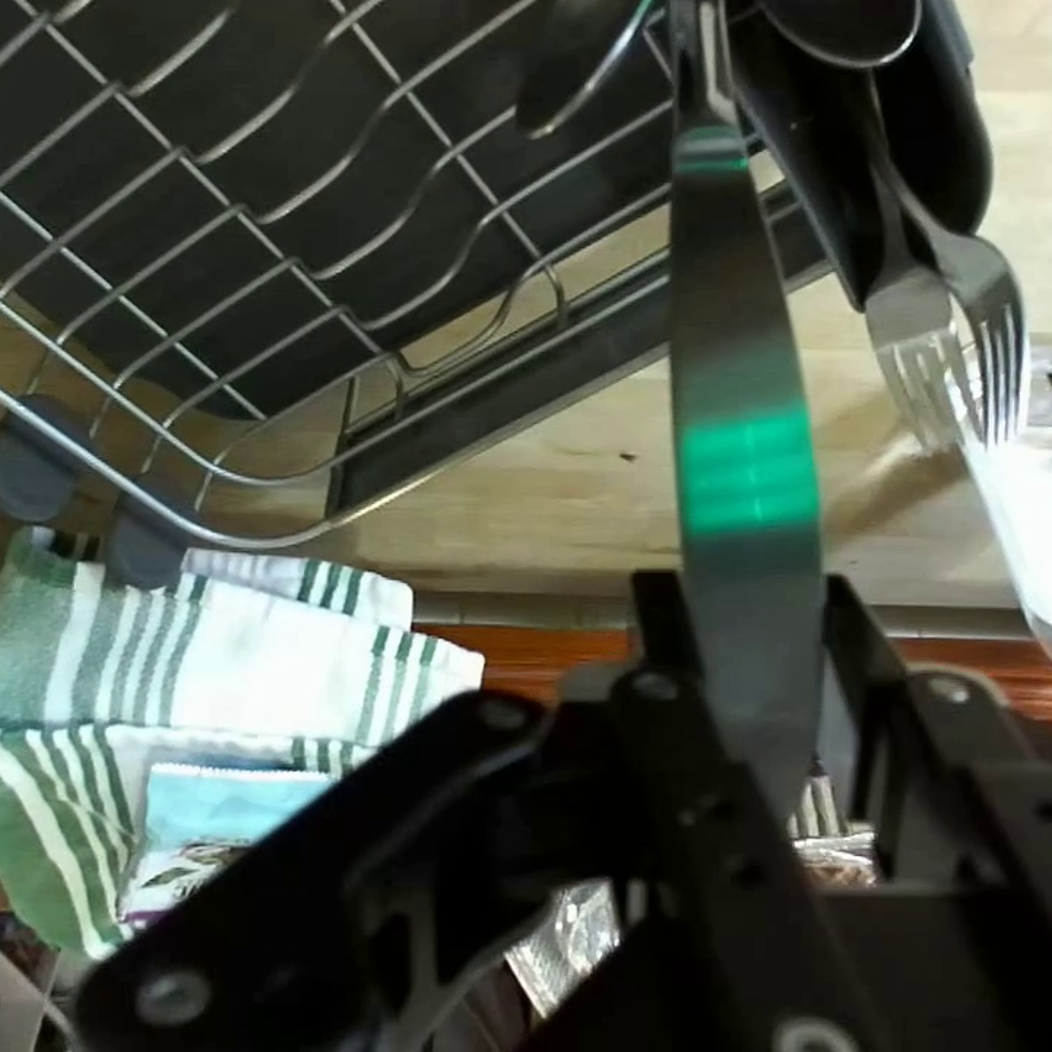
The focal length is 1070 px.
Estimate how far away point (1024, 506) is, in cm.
53.1
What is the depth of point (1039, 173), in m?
0.48
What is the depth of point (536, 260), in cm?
45.6
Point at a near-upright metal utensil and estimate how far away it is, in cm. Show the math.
Location: (742, 418)
Edges: (673, 411), (805, 402)
Size in pixels = √((805 - 673)² + (411 - 402)²) = 132 px
Physical size ≈ 1.8 cm
Depth = focal length · physical size / size in pixels = 1070 · 1.8 / 132 = 14.6 cm
